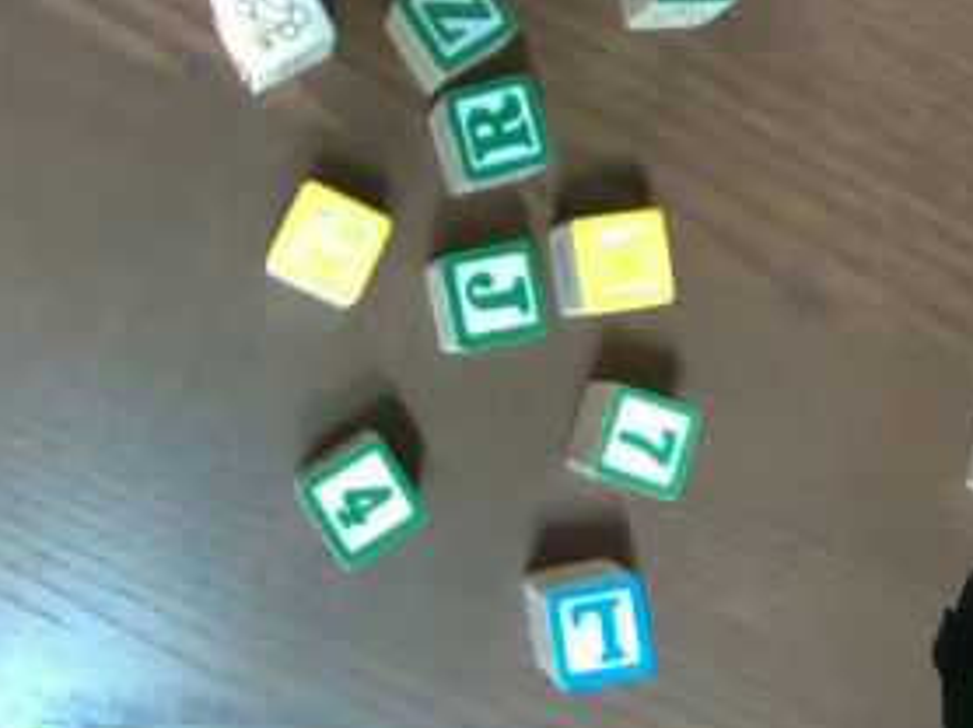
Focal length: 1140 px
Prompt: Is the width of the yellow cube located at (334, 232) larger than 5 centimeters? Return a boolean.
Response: False

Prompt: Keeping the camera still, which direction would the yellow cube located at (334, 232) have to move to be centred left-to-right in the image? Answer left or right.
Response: Right

